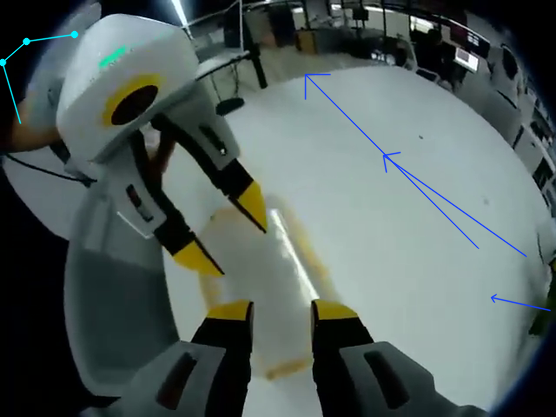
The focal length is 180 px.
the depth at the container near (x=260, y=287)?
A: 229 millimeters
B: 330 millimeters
A: 229 millimeters
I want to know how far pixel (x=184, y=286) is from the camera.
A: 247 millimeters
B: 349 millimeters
A: 247 millimeters
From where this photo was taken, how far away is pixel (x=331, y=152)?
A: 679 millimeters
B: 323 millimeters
B: 323 millimeters
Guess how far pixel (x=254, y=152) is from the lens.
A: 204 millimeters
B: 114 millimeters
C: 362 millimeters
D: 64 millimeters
C: 362 millimeters
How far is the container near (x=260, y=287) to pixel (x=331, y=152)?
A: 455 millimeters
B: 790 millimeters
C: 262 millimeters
C: 262 millimeters
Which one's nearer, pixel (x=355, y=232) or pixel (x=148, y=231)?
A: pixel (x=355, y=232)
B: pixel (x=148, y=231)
B: pixel (x=148, y=231)
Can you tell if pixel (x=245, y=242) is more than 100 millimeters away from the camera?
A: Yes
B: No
A: Yes
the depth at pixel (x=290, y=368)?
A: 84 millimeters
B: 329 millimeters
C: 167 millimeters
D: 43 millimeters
C: 167 millimeters
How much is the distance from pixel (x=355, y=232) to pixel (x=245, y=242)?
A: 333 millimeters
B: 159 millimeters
B: 159 millimeters
